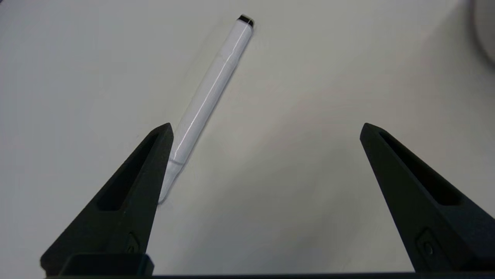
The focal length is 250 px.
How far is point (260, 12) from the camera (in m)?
0.198
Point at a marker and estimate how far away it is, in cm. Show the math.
Location: (217, 76)
Edges: (189, 103), (210, 114)
Size in pixels = sqrt((210 - 189)^2 + (114 - 103)^2) = 24 px
Actual size ≈ 1.8 cm
Depth = focal length * actual size / size in pixels = 250 * 1.8 / 24 = 18.8 cm
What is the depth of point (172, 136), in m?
0.121
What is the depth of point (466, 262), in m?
0.062
